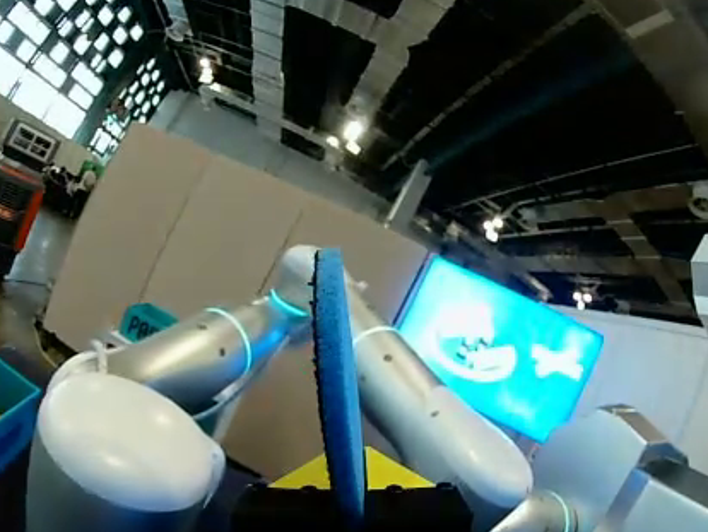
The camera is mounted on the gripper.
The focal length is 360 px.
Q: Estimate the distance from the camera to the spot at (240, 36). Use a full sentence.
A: The spot at (240, 36) lies at roughly 627 cm from the camera.
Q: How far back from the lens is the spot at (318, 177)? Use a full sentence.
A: In camera coordinates, the spot at (318, 177) has a depth of 827 cm.
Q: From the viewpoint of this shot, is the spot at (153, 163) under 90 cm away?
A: Nope
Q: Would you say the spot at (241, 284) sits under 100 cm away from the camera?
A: Nope
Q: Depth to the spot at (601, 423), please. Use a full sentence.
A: The distance from the camera to the spot at (601, 423) is 40 cm.
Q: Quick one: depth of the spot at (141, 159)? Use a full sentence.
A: Relative to the camera, the spot at (141, 159) sits at a depth of 219 cm.
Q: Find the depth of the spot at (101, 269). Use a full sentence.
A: The z-distance from the camera to the spot at (101, 269) is 211 cm.
